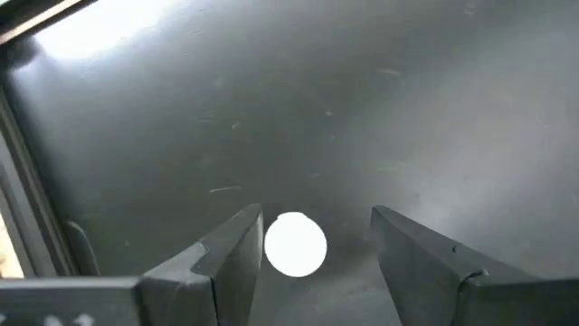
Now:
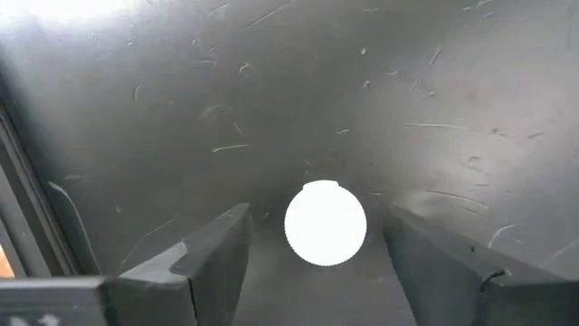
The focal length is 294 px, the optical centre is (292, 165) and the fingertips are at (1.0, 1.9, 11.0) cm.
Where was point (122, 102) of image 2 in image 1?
[133, 152]
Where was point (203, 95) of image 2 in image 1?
[201, 147]
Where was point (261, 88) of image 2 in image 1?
[247, 141]
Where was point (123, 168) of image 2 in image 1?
[131, 207]
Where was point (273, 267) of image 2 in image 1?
[265, 283]
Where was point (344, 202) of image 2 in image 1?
[308, 226]
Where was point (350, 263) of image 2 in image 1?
[320, 278]
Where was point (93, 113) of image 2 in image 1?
[108, 161]
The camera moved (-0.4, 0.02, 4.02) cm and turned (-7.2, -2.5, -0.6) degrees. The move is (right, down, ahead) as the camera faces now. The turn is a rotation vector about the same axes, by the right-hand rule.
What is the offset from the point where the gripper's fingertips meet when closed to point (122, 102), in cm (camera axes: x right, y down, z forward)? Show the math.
In image 1: (133, 152)
Lens distortion: small
With the camera's turn undone = (133, 152) rotated by (7.2, 2.5, 0.6) degrees = (148, 114)
Parallax in x = 148 - 122 = 26 px
Pixels from centre = 148 - 292 = -144 px
Depth = (focal length * move right - pixels from centre * move ahead) / parallax = (294 * (-0.4) - (-144) * 4.02) / 26 = (-117.6 - (-578.88)) / 26 = 461.28 / 26 = 17.7 cm
Right of the camera = (x - centre x) * depth / focal length = (122 - 292) * 17.7 / 294 = -10.2 cm
Down from the camera = (y - centre y) * depth / focal length = (102 - 165) * 17.7 / 294 = -3.8 cm
Offset = (right, down, depth) - fingertips = (-10.2, -3.8, 17.7) - (1.0, 1.9, 11.0) = (-11.2, -5.7, 6.7) cm
Would closing now pinch that exact spot? no
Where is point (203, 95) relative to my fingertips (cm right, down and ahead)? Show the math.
In image 1: (201, 147)
Lens distortion: small
With the camera's turn undone = (201, 147) rotated by (7.2, 2.5, 0.6) degrees = (214, 109)
Parallax in y = 109 - 95 = 14 px
Pixels from centre = 109 - 165 = -56 px
Depth = (focal length * move down - pixels from centre * move ahead) / parallax = (294 * 0.02 - (-56) * 4.02) / 14 = (5.88 - (-225.12)) / 14 = 231 / 14 = 16.5 cm
Right of the camera = (x - centre x) * depth / focal length = (203 - 292) * 16.5 / 294 = -5.0 cm
Down from the camera = (y - centre y) * depth / focal length = (95 - 165) * 16.5 / 294 = -3.9 cm
Offset = (right, down, depth) - fingertips = (-5.0, -3.9, 16.5) - (1.0, 1.9, 11.0) = (-6.0, -5.8, 5.5) cm
Would closing now pinch that exact spot? no
